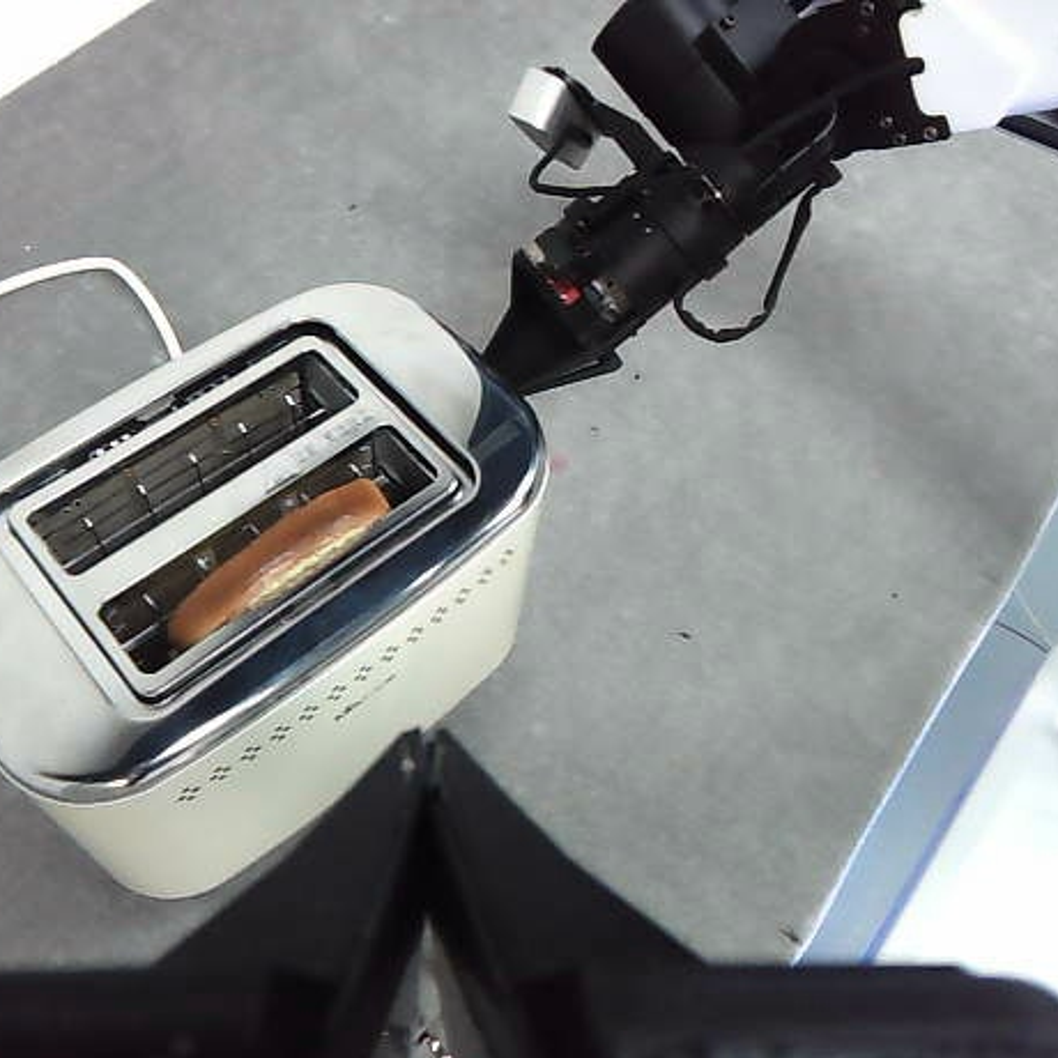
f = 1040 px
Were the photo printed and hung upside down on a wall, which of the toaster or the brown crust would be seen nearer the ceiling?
the toaster

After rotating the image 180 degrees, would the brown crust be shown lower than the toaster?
yes

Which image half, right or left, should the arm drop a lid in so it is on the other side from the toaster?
right

